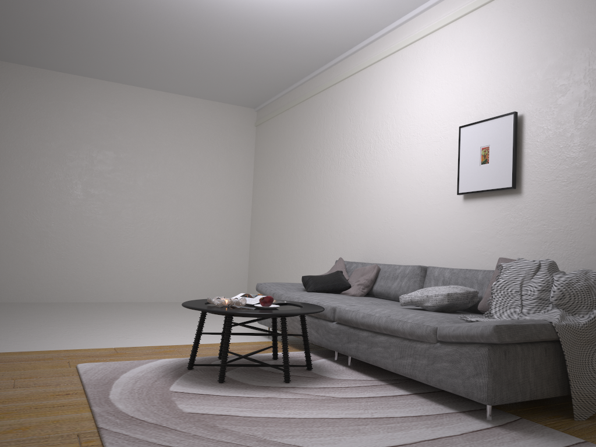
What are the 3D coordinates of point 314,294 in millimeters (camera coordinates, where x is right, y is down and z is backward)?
(-34, 604, -4404)

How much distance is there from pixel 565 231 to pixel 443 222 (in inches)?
46.6

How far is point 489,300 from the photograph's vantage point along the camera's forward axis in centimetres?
322

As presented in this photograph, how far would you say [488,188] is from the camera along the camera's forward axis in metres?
3.99

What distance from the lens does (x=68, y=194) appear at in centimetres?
724

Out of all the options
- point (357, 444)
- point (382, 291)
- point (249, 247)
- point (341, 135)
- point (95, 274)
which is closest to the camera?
point (357, 444)

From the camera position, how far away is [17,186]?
695cm

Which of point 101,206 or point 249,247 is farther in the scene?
point 249,247

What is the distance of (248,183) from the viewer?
8.54 meters

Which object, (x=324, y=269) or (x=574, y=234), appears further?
(x=324, y=269)

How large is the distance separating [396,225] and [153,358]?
257cm

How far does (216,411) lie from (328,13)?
13.3 feet

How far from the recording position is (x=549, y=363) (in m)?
2.69

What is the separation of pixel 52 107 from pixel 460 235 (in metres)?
5.92

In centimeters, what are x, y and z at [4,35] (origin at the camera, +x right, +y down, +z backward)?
(-368, -221, -604)

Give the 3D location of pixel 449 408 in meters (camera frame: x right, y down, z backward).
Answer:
(0.69, 0.98, -2.72)

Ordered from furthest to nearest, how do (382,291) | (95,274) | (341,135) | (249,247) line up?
(249,247) → (95,274) → (341,135) → (382,291)

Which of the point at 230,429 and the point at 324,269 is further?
the point at 324,269

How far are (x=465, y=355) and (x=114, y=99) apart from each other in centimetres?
670

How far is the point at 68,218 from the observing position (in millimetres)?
7232

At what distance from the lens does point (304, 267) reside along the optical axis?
22.1 ft

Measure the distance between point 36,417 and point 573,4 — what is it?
401 centimetres

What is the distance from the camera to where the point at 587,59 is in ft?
11.1
